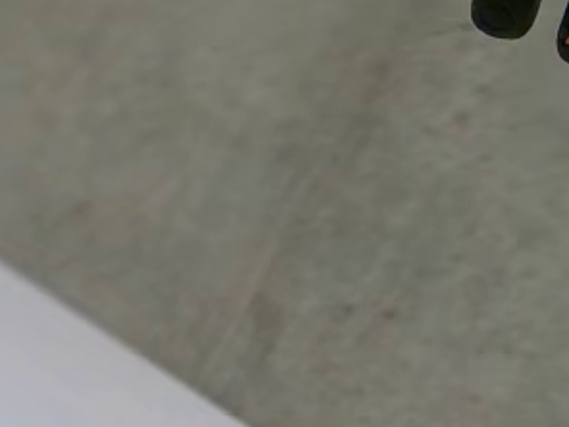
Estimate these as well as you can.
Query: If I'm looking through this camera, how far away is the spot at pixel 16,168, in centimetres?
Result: roughly 83.7 centimetres
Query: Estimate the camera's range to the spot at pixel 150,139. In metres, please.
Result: roughly 0.780 metres
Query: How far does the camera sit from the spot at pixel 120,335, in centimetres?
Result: roughly 79.0 centimetres
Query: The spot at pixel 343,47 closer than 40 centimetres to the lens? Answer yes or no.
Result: no
